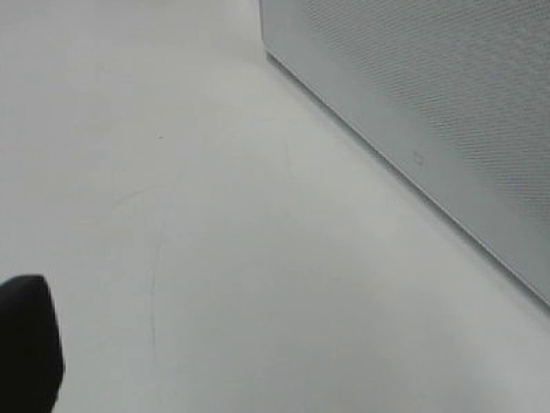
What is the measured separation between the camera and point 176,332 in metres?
0.371

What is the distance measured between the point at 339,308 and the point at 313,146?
0.121 metres

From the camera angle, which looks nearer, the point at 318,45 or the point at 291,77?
the point at 318,45

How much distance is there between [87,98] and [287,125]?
14.4 centimetres

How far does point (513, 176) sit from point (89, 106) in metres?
0.294

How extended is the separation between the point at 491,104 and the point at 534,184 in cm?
4.5

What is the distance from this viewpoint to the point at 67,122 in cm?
47.1

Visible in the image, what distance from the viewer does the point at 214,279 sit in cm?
39.0

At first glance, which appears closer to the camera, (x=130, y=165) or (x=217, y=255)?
(x=217, y=255)

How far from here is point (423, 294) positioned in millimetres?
377

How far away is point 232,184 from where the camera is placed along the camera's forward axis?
432mm

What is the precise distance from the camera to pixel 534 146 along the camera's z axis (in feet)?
1.022

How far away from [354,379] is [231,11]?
320 millimetres

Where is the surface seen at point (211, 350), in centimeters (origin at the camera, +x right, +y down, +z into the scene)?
(-3.3, 7.5, 36.4)

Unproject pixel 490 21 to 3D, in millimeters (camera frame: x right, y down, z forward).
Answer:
(97, -84, 296)

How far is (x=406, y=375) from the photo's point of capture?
0.350 meters

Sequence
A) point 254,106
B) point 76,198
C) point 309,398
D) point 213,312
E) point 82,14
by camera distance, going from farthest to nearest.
point 82,14
point 254,106
point 76,198
point 213,312
point 309,398

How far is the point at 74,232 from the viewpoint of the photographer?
415 millimetres

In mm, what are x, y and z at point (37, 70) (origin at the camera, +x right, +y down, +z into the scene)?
(-172, -100, 507)

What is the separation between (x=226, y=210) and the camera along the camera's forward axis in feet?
1.375

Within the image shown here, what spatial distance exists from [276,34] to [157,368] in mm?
242

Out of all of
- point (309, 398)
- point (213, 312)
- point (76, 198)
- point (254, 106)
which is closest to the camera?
point (309, 398)

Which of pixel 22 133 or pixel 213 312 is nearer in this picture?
pixel 213 312
